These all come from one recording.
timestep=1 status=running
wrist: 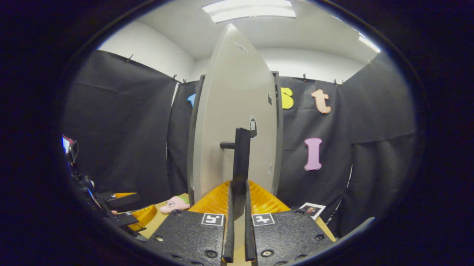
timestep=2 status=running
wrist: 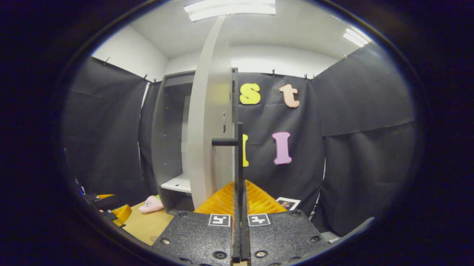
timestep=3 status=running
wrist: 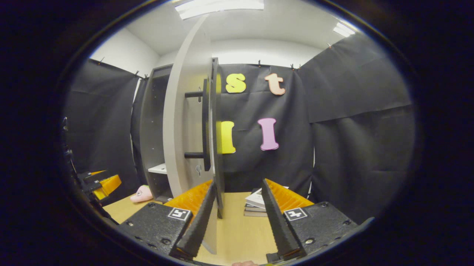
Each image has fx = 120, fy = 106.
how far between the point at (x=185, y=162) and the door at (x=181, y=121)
6.2 cm

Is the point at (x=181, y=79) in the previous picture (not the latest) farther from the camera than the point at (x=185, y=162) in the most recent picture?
yep

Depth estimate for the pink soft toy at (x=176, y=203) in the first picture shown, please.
59.1 cm

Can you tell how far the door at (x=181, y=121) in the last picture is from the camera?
14.0 cm

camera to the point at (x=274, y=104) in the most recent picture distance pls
101.2 cm

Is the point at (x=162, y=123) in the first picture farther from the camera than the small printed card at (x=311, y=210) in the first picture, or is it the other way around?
the point at (x=162, y=123) in the first picture

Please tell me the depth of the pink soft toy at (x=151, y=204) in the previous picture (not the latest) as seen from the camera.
51.1 cm

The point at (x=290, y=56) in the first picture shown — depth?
111.7 cm

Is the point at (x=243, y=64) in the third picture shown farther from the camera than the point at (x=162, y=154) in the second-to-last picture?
yep

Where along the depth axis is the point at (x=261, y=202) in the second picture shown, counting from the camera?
8.4 cm

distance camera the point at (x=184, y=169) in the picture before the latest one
66.1 cm

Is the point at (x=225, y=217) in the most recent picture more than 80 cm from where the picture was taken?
nope

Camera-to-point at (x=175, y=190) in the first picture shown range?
101.7 cm

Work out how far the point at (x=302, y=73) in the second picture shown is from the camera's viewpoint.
105.6 cm

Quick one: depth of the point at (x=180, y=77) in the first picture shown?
141.4 cm

